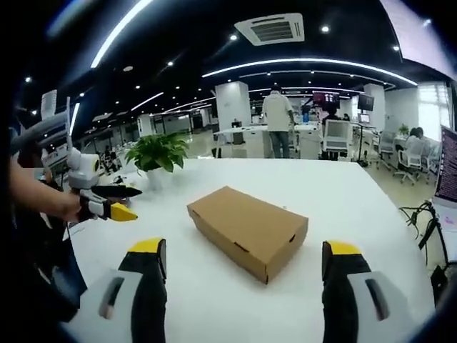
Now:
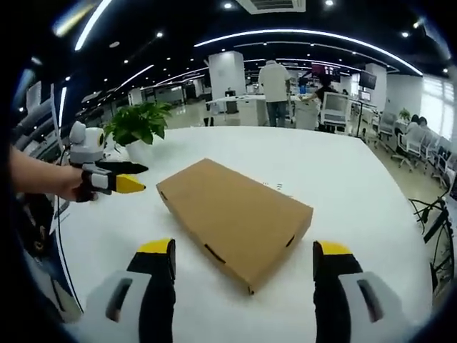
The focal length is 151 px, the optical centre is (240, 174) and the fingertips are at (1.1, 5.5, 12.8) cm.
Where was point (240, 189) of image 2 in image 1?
[255, 207]
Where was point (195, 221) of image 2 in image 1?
[224, 228]
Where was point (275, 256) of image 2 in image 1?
[282, 247]
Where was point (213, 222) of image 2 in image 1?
[238, 228]
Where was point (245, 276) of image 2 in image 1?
[262, 259]
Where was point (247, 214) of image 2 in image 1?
[261, 222]
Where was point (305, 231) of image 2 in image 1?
[303, 236]
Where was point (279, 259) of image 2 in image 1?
[287, 254]
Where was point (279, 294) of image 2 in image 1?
[288, 285]
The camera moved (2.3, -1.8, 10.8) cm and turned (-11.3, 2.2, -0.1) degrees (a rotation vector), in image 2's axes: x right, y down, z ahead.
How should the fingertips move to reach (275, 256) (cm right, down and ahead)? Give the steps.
In image 1: (282, 247)
Lens distortion: large, but it has little effect on this depth
With the camera's turn undone = (282, 247) rotated by (11.3, -2.2, 0.1) degrees = (273, 213)
Parallax in y = 213 - 256 = -43 px
Pixels from centre = 213 - 174 = 39 px
Depth = (focal length · move down - pixels from centre · move ahead) / parallax = (151 · (-1.8) - 39 · 10.8) / (-43) = (-271.8 - 421.2) / (-43) = -693 / (-43) = 16.1 cm
Right of the camera ≈ 4.4 cm
Down from the camera ≈ 10.0 cm
From the fingertips = (right, down, depth) - fingertips = (4.4, 10.0, 16.1) - (1.1, 5.5, 12.8) = (3.3, 4.5, 3.3) cm
Is that point where the fingertips would close? no
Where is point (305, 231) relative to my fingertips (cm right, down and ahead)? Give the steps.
In image 1: (303, 236)
Lens distortion: too large to triangulate
Depth by eye ≈ 23.6 cm
Right of the camera ≈ 11.6 cm
Down from the camera ≈ 10.1 cm
From the fingertips = (right, down, depth) - fingertips = (11.6, 10.1, 23.6) - (1.1, 5.5, 12.8) = (10.5, 4.6, 10.8) cm
Is that point where the fingertips would close? no
